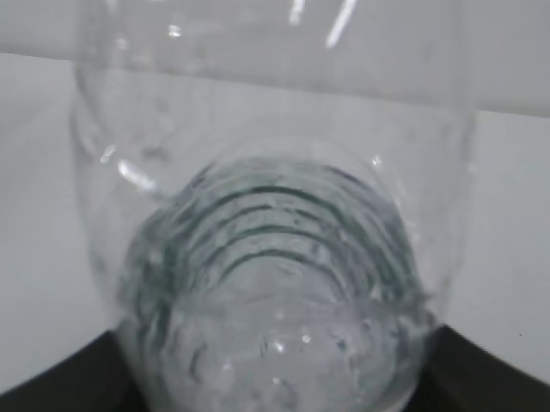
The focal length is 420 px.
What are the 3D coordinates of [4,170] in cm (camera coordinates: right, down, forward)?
(-19.4, -1.4, 30.2)

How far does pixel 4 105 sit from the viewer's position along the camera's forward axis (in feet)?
1.265

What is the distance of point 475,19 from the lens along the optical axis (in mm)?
367

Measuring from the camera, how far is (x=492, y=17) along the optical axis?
1.189 ft

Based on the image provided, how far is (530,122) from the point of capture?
1.139 feet

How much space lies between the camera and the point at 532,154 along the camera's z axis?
0.310m

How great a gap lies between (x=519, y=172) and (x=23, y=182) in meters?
0.339

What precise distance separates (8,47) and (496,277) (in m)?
0.573

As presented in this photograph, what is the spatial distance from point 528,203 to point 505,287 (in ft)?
0.253

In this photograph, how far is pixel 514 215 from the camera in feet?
0.839

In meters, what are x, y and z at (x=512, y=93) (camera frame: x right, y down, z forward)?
(0.219, -0.090, 0.395)

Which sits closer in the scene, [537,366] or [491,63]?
[537,366]

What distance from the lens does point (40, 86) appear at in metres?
0.416

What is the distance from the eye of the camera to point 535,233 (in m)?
0.243

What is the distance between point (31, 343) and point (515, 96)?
1.379 feet

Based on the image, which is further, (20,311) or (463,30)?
(463,30)

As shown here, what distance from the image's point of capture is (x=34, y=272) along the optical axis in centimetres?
22.5

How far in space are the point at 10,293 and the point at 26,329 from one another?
0.090ft

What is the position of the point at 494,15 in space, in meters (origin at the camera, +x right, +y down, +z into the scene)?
(0.185, -0.149, 0.361)

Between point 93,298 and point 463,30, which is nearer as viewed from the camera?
point 93,298

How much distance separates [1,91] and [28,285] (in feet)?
0.908
